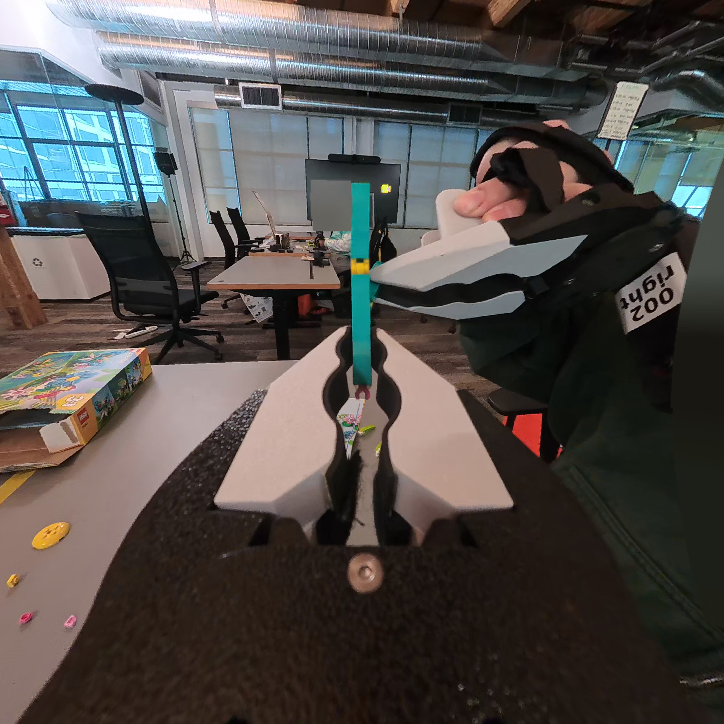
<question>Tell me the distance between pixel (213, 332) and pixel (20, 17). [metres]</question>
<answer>I get 3.661 m.</answer>
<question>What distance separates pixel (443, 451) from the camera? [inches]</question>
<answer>Depth: 3.0 in.</answer>
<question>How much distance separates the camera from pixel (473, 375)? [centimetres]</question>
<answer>That's 226.7 cm.</answer>
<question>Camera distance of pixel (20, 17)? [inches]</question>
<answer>The camera is 113.5 in from pixel (20, 17).</answer>
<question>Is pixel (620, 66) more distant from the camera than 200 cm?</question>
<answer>Yep.</answer>
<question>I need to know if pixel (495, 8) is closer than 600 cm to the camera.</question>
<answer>Yep.</answer>
